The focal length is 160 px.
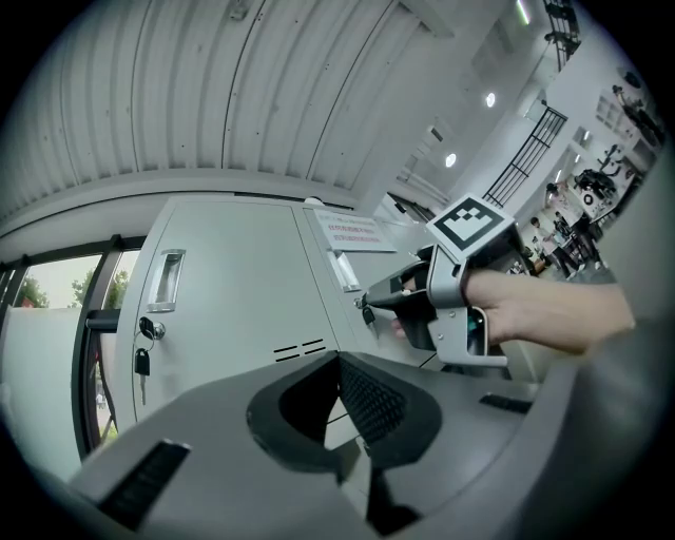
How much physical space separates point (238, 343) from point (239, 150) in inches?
56.44

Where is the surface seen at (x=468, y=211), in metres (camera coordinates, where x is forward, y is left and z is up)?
(0.125, -0.131, 0.060)

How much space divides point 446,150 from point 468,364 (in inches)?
237.58

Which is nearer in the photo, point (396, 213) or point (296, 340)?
point (296, 340)

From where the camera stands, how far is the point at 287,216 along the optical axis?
34.4 cm

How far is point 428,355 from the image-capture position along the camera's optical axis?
0.267 metres

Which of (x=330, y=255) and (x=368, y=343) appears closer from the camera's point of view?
(x=368, y=343)

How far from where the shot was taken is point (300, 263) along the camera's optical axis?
10.97 inches

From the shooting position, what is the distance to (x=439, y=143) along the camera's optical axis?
3342 mm

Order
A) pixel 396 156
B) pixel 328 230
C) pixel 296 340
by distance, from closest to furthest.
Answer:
pixel 296 340 < pixel 328 230 < pixel 396 156

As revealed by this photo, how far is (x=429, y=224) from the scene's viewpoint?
154 mm

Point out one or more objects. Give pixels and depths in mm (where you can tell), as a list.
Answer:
- recessed handle (165, 280)
- key (140, 361)
- paper notice (357, 230): 423 mm

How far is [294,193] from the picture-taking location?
1247 mm

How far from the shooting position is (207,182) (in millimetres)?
872

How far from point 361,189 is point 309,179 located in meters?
0.514

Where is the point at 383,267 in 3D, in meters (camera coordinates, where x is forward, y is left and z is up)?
(0.375, -0.114, 0.011)

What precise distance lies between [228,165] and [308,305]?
4.720ft

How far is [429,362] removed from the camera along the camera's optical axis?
0.258 metres
